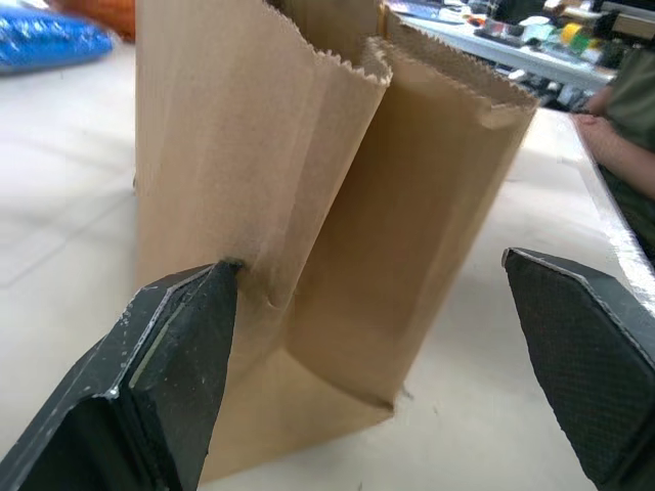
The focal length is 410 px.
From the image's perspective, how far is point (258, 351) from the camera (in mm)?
112

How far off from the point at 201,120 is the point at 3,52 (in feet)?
1.254

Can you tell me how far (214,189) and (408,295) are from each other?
0.196 feet

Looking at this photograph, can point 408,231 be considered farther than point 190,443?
Yes

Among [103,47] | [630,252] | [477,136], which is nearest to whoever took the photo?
[477,136]

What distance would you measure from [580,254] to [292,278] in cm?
29.4

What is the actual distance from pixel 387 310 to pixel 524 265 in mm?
41

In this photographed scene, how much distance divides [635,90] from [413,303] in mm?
994

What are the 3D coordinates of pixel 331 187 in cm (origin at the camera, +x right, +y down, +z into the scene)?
(0.0, -1.1, 7.8)

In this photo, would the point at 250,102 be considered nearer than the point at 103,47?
Yes

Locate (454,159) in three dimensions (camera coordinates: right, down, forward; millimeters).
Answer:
(28, -19, 89)

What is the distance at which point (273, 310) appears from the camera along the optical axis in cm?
9.8

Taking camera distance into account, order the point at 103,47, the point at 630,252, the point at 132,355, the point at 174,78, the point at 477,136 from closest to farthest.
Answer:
the point at 132,355, the point at 477,136, the point at 174,78, the point at 630,252, the point at 103,47

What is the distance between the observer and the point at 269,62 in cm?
8.0

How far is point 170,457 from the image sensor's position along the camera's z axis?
0.061 m

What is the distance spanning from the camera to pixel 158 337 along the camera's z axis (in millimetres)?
63

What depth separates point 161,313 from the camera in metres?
0.067

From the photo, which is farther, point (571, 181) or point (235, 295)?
point (571, 181)

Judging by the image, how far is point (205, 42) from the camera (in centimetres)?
10.0

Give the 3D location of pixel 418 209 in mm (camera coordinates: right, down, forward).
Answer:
(22, -9, 99)

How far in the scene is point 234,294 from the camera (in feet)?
0.312

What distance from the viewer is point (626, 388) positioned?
0.197 feet

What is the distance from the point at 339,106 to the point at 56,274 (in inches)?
7.80
